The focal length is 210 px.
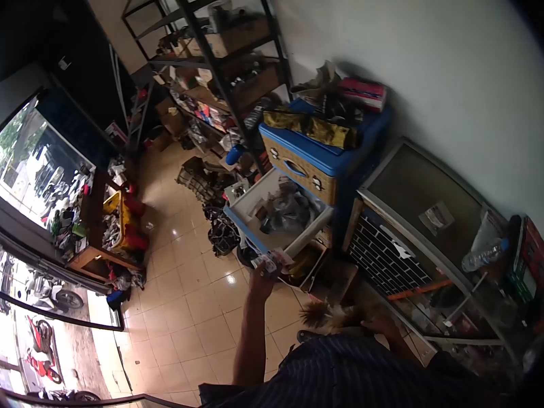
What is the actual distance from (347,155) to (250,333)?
62.1 cm

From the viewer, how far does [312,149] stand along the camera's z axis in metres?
0.704

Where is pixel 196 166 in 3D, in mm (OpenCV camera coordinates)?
(-775, -391, 2038)

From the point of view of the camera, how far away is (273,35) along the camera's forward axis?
81.7cm

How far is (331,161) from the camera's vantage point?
65.8cm

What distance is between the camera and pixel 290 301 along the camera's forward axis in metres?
1.479

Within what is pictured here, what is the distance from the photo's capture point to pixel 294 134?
750 mm

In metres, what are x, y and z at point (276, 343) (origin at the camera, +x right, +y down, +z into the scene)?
(0.053, 1.097, 1.380)

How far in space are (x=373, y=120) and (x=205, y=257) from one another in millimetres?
1836

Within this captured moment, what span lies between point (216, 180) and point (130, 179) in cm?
191.6

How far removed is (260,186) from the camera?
1.063 meters

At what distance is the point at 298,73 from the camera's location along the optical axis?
1.043m

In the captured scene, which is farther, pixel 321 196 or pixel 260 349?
pixel 321 196

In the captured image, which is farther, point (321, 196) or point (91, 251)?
point (91, 251)

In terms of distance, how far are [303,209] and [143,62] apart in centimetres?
316.0

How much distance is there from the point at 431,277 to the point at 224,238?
1626mm

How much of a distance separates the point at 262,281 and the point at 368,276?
1031 millimetres

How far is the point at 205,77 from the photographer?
46.12 inches

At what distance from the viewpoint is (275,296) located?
1.483m

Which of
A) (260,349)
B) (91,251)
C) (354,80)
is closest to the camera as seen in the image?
(260,349)

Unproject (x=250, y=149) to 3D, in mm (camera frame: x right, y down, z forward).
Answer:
(-131, -343, 1281)

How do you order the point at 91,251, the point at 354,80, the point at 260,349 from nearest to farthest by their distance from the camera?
1. the point at 260,349
2. the point at 354,80
3. the point at 91,251
